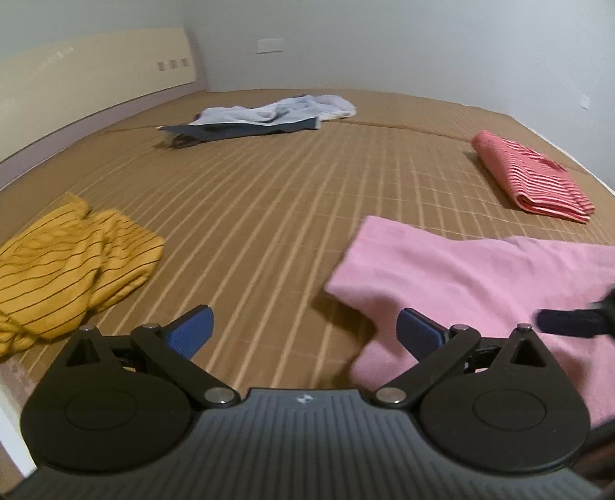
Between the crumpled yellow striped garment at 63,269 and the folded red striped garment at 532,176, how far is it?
72.4 cm
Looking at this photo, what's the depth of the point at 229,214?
39.6 cm
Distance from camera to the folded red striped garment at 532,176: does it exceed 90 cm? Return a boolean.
false
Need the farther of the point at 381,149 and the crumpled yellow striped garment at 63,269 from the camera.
the point at 381,149
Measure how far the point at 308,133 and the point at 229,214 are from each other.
40.4 cm
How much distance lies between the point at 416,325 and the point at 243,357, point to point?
16.2 cm
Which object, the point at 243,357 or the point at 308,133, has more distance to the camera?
the point at 308,133
